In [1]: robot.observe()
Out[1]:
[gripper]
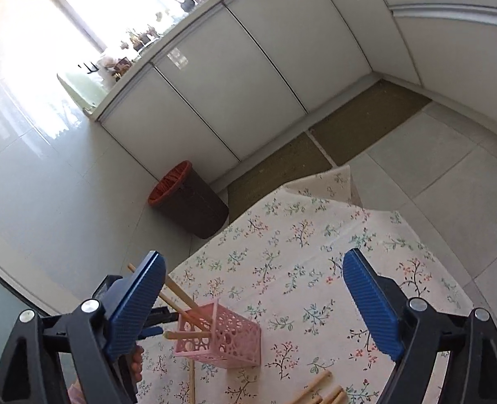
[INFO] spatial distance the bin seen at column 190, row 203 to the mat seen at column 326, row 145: 61.3cm
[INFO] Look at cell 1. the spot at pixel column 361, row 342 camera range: 24.2cm
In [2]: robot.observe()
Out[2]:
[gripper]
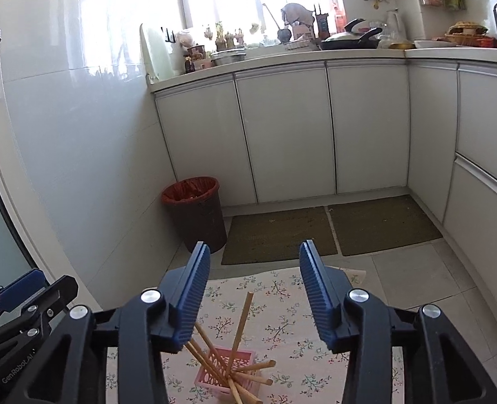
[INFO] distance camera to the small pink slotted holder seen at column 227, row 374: 33.0cm
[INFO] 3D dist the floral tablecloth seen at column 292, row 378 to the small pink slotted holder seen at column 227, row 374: 12.0cm
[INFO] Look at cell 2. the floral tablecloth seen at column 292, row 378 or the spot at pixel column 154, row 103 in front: the floral tablecloth seen at column 292, row 378
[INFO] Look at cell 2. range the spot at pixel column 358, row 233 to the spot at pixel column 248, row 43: 132.5cm
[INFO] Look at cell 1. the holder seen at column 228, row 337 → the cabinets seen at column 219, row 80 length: 98.6cm
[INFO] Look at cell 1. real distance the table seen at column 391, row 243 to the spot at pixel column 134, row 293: 31.9cm
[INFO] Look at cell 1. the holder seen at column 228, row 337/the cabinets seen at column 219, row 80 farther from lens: the cabinets
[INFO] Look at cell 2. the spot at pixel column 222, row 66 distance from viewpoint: 95.7cm
